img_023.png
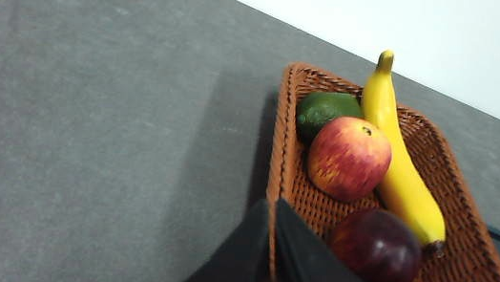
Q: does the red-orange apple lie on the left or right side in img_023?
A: Right.
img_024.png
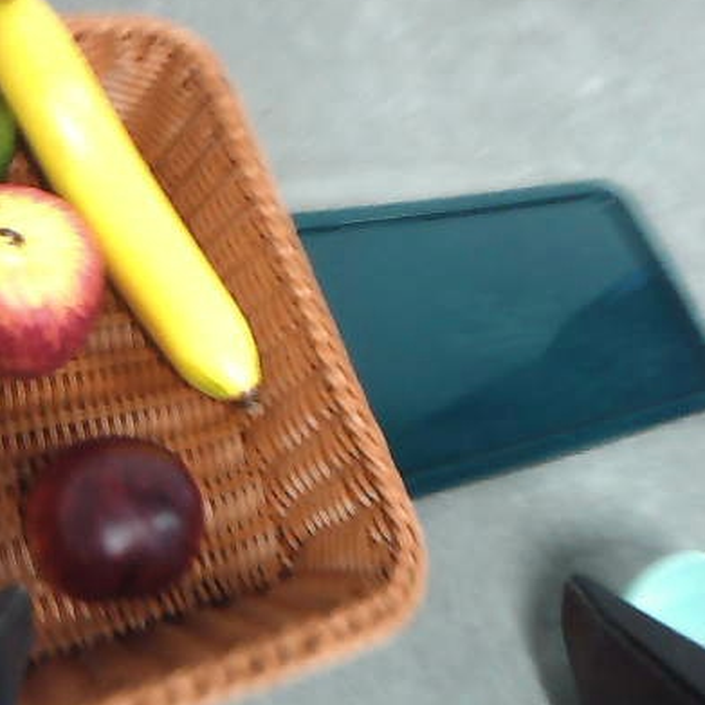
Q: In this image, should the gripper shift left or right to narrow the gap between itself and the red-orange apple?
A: Left.
